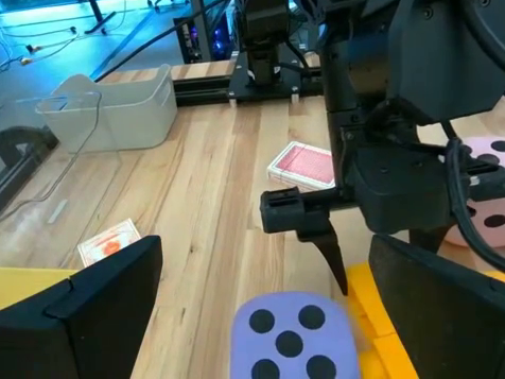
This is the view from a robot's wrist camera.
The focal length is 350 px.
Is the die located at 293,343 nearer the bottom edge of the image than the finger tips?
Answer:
yes
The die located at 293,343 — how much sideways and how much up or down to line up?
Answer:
right by 2.3 cm; down by 10.6 cm
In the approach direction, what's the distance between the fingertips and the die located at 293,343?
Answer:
approximately 7.2 cm
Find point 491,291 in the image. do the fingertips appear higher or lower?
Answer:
higher
